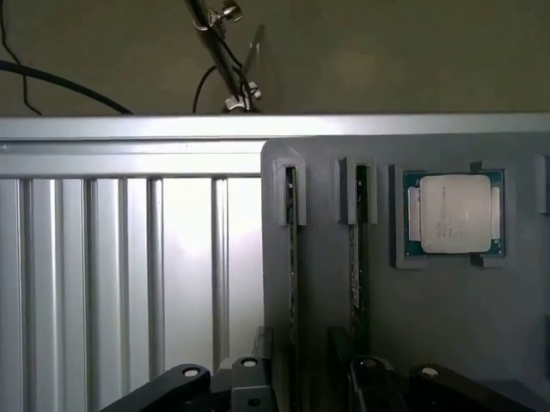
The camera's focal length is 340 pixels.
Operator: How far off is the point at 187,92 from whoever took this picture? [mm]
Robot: About 1066 millimetres
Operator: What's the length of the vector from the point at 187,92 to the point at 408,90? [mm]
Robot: About 698 millimetres
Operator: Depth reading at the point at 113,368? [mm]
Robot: About 210 millimetres
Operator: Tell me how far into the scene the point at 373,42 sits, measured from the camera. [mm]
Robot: About 1064 millimetres
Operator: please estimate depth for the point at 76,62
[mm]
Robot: About 1078 millimetres
